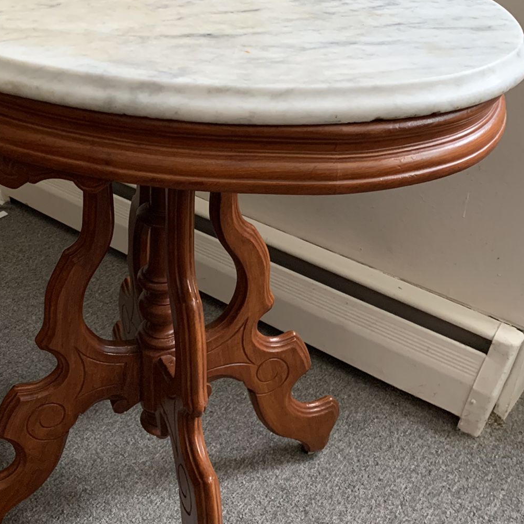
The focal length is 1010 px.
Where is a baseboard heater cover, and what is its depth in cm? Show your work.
Pixel: (344, 312)
Endpoints: (7, 192), (504, 381)
Apparent span = sqrt((504 - 7)^2 + (381 - 192)^2) = 532 px
Real span: about 97.1 cm
Distance from the camera = focal length * real span / apparent span = 1010 * 97.1 / 532 = 184.3 cm
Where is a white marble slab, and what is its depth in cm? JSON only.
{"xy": [179, 26], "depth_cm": 104.5}
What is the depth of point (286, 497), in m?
1.621
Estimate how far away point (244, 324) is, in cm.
151.1
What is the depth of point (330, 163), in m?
0.962
